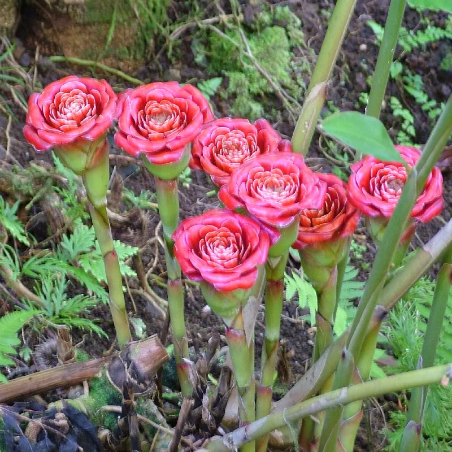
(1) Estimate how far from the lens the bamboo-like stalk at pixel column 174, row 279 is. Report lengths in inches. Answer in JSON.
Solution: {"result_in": 37.8}
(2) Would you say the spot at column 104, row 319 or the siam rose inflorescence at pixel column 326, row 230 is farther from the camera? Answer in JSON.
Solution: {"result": "spot at column 104, row 319"}
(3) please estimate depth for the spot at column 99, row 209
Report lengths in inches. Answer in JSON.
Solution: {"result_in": 35.0}
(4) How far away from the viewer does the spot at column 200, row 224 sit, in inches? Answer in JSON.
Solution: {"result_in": 30.5}
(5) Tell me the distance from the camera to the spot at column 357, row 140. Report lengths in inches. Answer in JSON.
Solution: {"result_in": 23.9}
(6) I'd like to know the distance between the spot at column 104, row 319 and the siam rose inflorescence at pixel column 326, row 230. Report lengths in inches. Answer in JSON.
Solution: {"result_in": 28.5}
